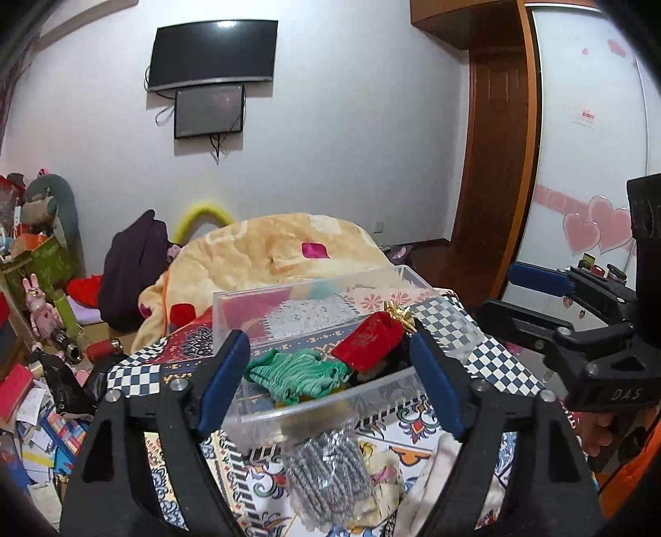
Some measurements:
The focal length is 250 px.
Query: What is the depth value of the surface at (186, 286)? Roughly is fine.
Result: 61 cm
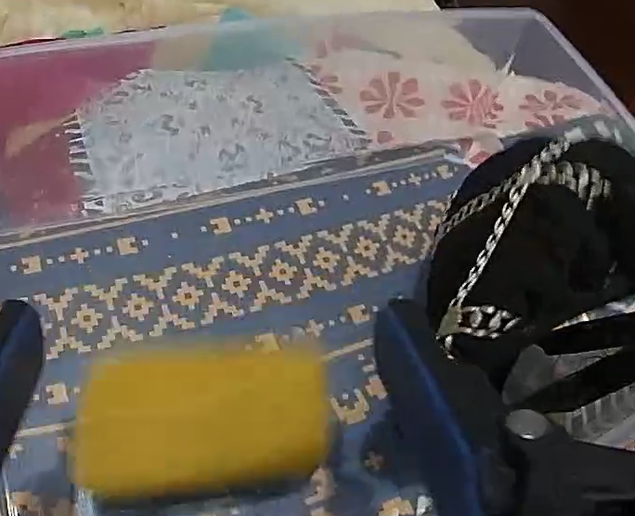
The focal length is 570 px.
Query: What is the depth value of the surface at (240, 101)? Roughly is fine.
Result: 19 cm
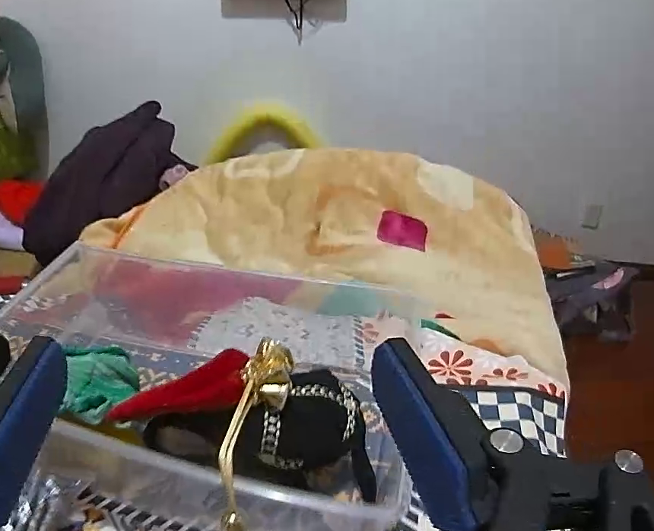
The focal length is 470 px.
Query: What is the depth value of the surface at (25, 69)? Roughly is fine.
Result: 136 cm
